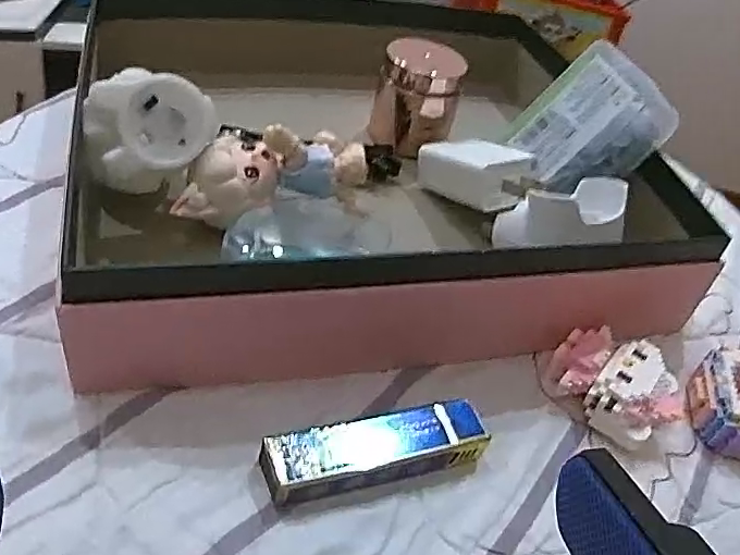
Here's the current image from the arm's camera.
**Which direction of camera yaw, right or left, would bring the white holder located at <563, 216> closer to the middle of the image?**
right

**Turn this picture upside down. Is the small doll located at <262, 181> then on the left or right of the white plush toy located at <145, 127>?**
left

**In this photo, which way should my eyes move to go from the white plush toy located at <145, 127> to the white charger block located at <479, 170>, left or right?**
right

